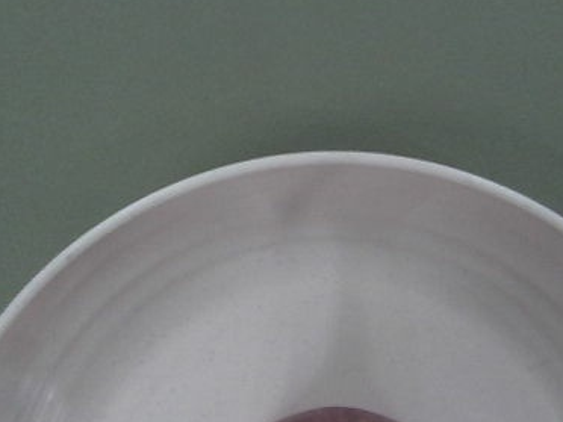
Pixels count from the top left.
Question: Give the depth of the point at (50, 253) relative to the camera.
Answer: around 19.6 centimeters

Question: The point at (512, 88) is how far from the camera?
Answer: around 19.5 centimeters

Question: How far away does the point at (271, 226) sit from the point where this was shot?
Answer: around 18.0 centimeters

Question: How far does the camera sit from the point at (115, 401)?
Answer: around 18.8 centimeters

Question: What's the distance to the point at (391, 71) from the camera position?
Answer: around 19.5 centimeters

Question: Camera distance of the point at (209, 321)?
Answer: around 18.8 centimeters

Question: How far is the point at (256, 68) from where the picture was taken?
Answer: around 19.6 centimeters

